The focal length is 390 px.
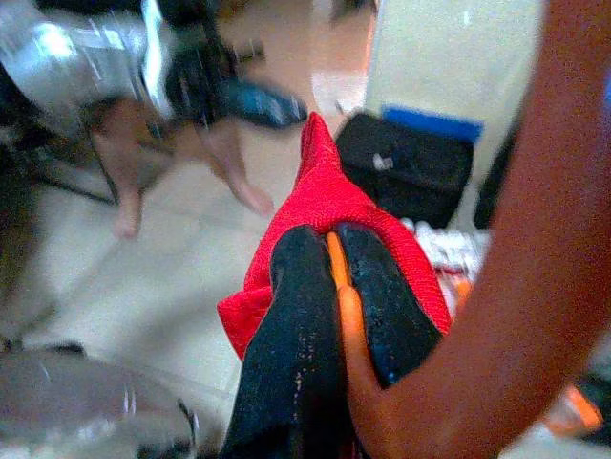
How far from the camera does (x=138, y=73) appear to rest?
1.008 ft

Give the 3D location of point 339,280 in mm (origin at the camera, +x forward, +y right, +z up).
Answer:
(73, 7, -11)

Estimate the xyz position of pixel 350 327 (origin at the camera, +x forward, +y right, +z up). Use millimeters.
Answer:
(62, 8, -17)

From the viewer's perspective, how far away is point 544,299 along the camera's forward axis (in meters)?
0.050

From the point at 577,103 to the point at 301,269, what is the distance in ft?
0.158

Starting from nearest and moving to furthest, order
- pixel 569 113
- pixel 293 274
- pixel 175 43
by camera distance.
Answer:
pixel 569 113
pixel 293 274
pixel 175 43

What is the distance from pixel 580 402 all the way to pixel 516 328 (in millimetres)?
808

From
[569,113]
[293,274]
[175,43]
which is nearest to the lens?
[569,113]

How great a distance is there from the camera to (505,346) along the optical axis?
52 millimetres

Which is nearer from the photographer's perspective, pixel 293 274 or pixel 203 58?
pixel 293 274

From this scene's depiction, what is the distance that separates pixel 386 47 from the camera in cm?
116.2

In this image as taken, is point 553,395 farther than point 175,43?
No

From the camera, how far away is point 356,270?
7.4cm

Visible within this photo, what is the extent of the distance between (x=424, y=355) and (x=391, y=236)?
46mm

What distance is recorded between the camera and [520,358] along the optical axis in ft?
0.167

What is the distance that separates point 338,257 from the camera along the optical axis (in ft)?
0.267

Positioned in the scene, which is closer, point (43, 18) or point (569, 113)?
point (569, 113)

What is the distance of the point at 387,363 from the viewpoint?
0.202 feet

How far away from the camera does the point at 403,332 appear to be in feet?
0.199

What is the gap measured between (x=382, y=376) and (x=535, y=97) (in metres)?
0.047

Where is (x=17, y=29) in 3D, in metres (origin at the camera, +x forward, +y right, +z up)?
(0.291, -0.214, 0.147)
